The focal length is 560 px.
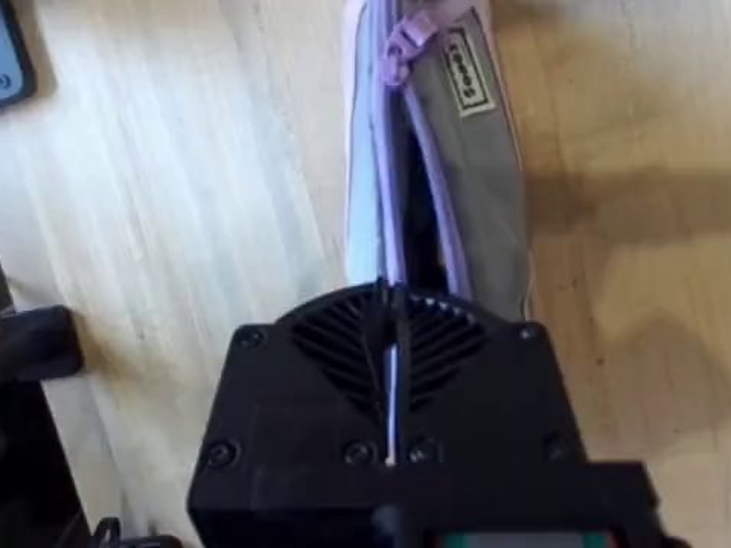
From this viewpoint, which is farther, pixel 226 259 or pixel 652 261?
pixel 226 259

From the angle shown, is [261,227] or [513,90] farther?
[261,227]

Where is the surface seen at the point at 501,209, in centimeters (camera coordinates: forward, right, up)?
(22.3, 5.5, 2.6)

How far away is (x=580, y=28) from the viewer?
0.27 metres

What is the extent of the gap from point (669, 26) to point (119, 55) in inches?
11.79

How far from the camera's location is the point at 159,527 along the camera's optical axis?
383 mm

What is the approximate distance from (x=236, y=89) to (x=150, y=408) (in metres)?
0.21

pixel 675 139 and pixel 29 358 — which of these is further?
pixel 29 358

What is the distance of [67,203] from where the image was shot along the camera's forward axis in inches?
14.09

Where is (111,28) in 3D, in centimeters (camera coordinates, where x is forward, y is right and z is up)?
(33.1, -14.9, 14.5)

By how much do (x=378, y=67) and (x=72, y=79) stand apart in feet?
0.75

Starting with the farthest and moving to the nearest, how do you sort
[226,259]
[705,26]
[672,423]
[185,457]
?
[185,457], [226,259], [672,423], [705,26]

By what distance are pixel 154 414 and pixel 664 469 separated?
30.7 cm

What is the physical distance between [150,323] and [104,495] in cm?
13.1

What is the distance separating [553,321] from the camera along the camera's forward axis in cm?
29.6

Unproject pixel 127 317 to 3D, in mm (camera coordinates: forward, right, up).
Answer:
(361, -151, -28)

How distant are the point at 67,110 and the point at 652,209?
341 mm

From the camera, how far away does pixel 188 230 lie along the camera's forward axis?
34.0cm

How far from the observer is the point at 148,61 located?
12.94 inches

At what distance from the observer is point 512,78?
281 mm

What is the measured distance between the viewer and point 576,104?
0.28 meters

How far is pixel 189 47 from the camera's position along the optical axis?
12.64 inches

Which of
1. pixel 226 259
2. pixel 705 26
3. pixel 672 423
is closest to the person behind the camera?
pixel 705 26
